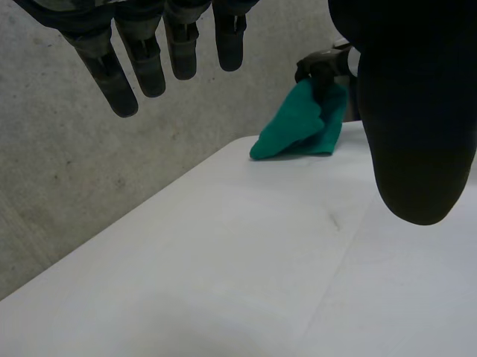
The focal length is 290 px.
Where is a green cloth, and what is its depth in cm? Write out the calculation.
Position in the image: (305, 128)
Edge pixels: (292, 153), (309, 78)
Size in pixels = sqrt((309 - 292)^2 + (153 - 78)^2) = 77 px
Actual size ≈ 16.8 cm
Distance = focal length * actual size / size in pixels = 290 * 16.8 / 77 = 63.3 cm
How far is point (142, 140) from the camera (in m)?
0.742
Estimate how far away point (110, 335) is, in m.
0.342
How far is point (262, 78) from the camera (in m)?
1.123
